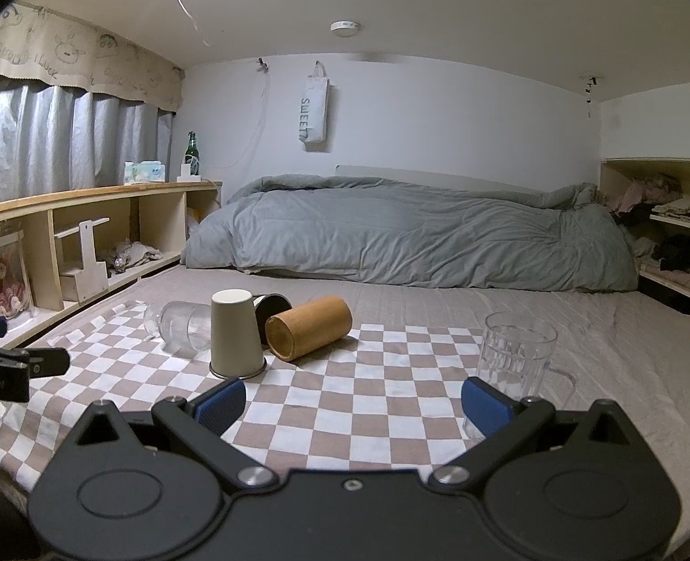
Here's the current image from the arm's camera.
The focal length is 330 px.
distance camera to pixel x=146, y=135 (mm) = 1228
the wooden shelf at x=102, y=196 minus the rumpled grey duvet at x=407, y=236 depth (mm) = -434
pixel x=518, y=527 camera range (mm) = 37
